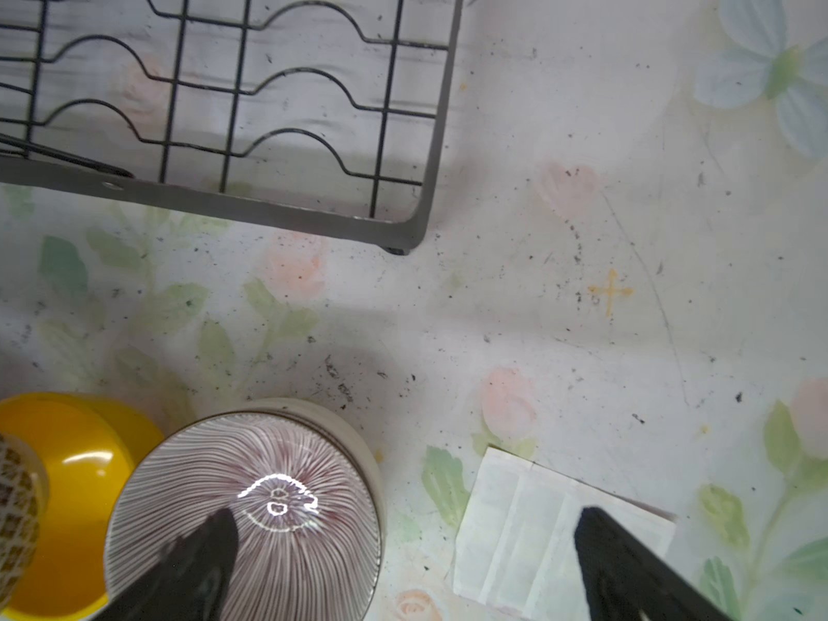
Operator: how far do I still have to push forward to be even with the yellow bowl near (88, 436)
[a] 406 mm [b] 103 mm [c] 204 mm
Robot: [b]
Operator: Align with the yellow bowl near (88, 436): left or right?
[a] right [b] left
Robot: [b]
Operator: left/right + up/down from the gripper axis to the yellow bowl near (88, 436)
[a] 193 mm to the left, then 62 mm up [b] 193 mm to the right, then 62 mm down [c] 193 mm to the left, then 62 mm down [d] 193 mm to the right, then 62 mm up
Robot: [c]
